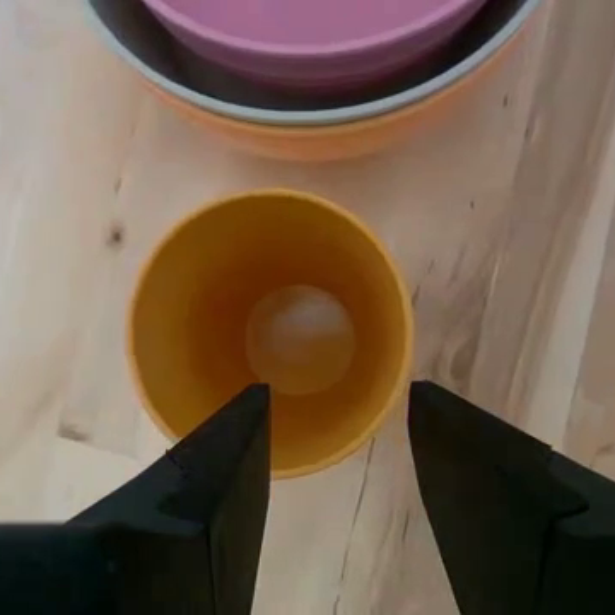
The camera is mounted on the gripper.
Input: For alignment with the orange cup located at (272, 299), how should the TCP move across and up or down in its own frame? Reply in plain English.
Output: The alignment correction needed for the orange cup located at (272, 299) in the end effector's frame is 2.0 cm to the left and 2.5 cm down.
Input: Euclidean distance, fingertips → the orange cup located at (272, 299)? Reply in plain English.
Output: The distance separating the orange cup located at (272, 299) from the fingertips is 14.6 cm.
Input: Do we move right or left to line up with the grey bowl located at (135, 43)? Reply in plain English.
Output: With respect to the fingers, the grey bowl located at (135, 43) is located on the left.
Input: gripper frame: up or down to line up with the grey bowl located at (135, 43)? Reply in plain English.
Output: In the tool frame, the vertical direction toward the grey bowl located at (135, 43) is up.
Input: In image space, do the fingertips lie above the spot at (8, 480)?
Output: Yes.
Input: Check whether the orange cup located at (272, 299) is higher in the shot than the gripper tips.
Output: Yes.
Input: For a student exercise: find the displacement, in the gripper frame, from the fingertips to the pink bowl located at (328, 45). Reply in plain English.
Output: Relative to the gripper's fingertips, the pink bowl located at (328, 45) is positioned 0.0 cm to the left, 7.4 cm up and 7.7 cm forward.
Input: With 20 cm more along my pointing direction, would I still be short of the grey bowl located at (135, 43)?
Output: No
